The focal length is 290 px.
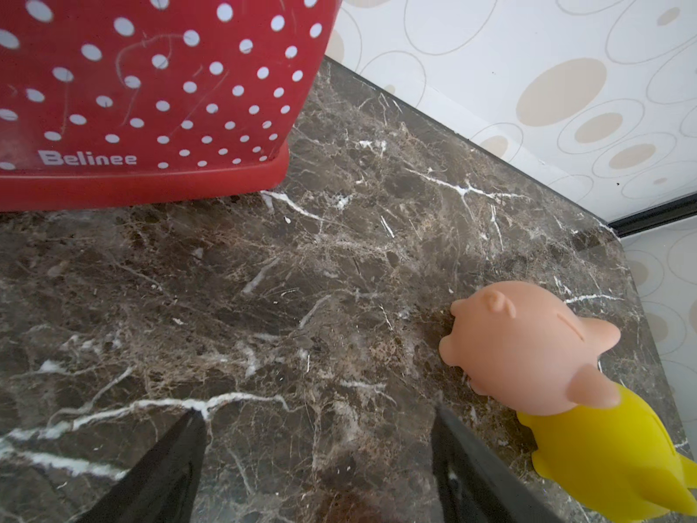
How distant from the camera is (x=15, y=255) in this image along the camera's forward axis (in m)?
0.154

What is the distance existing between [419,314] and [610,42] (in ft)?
1.346

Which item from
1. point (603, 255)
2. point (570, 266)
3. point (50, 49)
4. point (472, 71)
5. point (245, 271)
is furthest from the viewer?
point (603, 255)

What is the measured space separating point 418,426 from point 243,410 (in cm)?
16.3

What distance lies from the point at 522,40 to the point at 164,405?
0.535 metres

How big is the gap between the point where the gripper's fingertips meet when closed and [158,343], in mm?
146

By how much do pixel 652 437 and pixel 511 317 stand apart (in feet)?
0.528

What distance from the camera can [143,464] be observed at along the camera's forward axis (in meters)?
0.066

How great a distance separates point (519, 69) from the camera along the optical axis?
17.07 inches

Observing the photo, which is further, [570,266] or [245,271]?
[570,266]

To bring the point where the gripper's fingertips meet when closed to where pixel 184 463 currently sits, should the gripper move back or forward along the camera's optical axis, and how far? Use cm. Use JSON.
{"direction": "back", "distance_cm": 1.8}

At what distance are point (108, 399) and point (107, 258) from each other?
0.276 ft

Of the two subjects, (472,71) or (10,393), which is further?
(472,71)

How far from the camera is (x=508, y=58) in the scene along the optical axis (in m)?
0.420

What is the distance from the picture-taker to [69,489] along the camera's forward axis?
0.141 metres

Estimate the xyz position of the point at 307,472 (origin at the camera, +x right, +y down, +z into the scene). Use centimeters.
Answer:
(-3.1, 14.4, 21.1)

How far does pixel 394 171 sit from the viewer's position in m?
0.366

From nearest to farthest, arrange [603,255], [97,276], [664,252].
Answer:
1. [97,276]
2. [603,255]
3. [664,252]

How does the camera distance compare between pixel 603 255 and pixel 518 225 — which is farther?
pixel 603 255

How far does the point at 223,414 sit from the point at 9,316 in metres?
0.135

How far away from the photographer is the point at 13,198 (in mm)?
142

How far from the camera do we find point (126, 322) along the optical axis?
17.6 cm

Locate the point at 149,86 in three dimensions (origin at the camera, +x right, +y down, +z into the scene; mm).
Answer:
(-91, -75, 124)

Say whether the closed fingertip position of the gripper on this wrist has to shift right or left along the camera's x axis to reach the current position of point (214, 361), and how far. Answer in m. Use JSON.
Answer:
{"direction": "left", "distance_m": 0.085}

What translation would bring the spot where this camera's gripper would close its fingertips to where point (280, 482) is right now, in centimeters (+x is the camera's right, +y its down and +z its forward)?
(-3.7, 9.3, 10.5)

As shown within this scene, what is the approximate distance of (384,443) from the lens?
25.2 centimetres

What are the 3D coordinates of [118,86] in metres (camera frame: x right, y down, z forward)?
(-0.101, -0.072, 0.117)
